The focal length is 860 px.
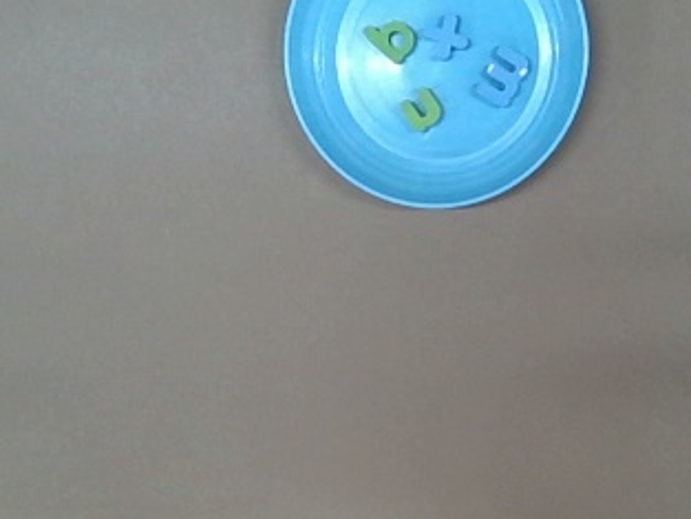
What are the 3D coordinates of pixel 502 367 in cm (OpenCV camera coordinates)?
(11.4, 7.9, 61.0)

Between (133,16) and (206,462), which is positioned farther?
(206,462)

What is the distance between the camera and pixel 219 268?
24.78 inches

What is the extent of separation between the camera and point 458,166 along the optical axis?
587 millimetres

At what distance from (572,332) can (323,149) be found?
21.7 centimetres

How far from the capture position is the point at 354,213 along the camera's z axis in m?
0.61

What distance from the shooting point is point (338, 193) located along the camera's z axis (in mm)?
609

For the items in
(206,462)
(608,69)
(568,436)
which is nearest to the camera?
(608,69)

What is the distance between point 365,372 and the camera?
0.62 m

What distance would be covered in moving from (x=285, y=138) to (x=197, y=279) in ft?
0.40

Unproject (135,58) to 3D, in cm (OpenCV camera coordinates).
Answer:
(-14.3, -13.7, 61.7)

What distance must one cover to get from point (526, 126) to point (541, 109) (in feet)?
0.05

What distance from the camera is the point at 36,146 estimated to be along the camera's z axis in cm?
63.6

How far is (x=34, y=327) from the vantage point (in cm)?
65.6

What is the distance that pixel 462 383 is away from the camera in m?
0.62

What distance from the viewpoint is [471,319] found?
1.995 feet

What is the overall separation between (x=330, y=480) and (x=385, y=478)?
0.04 m

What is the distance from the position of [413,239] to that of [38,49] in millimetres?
291

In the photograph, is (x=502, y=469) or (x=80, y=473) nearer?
(x=502, y=469)

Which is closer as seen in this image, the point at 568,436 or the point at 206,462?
the point at 568,436

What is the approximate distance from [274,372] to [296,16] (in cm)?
24.9

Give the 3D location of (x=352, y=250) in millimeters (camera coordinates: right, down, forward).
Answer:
(6, -5, 614)

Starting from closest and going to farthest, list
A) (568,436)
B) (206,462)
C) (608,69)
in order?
(608,69)
(568,436)
(206,462)
